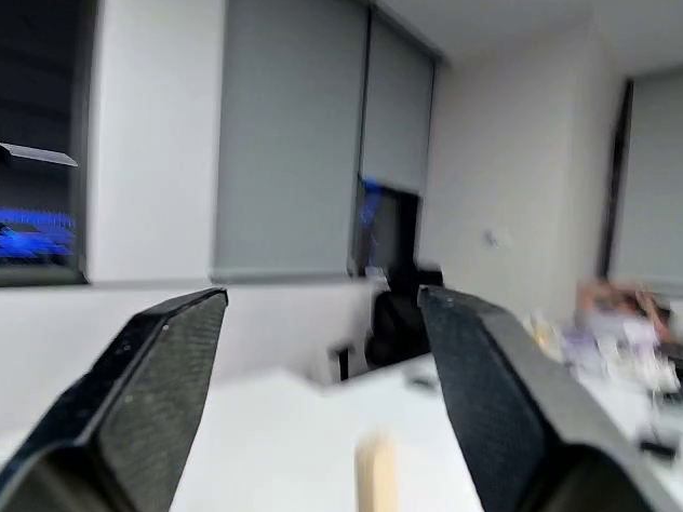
range to point 503,341: 6 centimeters
closer to camera (point 85,244 vs point 32,446): Point 32,446
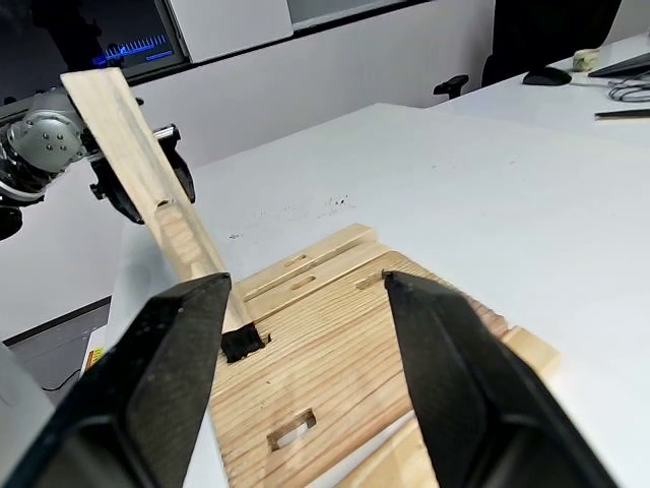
range to point 275,266: 39 centimeters
closer to camera (point 215,410 vs point 406,166): Point 215,410
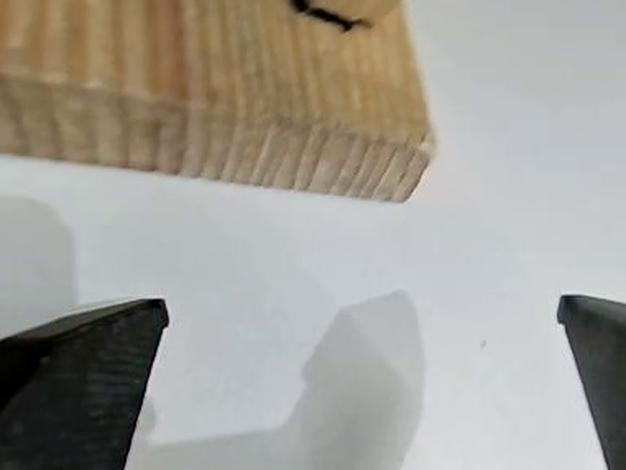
range to point 262,319: 12 centimeters
closer to camera (point 317,33 vs point 53,286): Point 53,286
